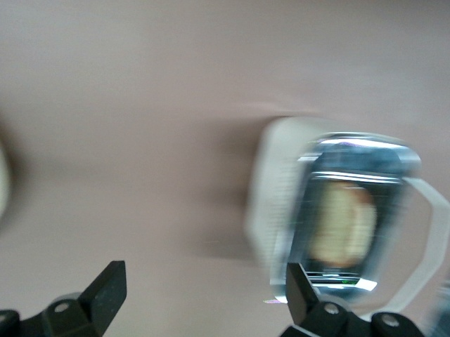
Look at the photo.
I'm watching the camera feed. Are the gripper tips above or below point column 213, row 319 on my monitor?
In the image, the gripper tips are above point column 213, row 319.

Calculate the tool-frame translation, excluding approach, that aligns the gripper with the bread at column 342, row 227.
Move the gripper 16.5 cm to the right and 3.8 cm down.

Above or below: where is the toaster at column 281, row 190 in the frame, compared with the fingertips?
In the frame, the toaster at column 281, row 190 is above the fingertips.

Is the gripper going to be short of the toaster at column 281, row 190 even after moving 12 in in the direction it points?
no

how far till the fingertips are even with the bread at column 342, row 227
Estimated 18.7 cm.

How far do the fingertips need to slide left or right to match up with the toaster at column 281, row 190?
About 9.0 cm to the right.

